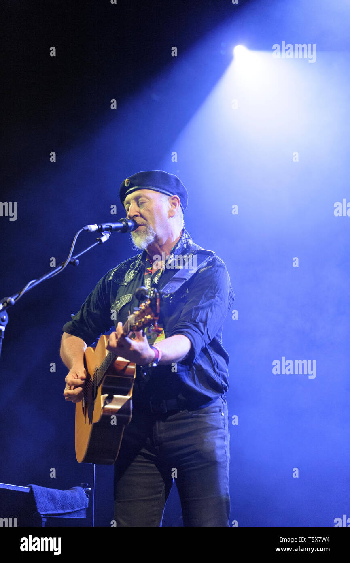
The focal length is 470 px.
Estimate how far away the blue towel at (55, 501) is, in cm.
246.3
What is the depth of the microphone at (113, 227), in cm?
231.1
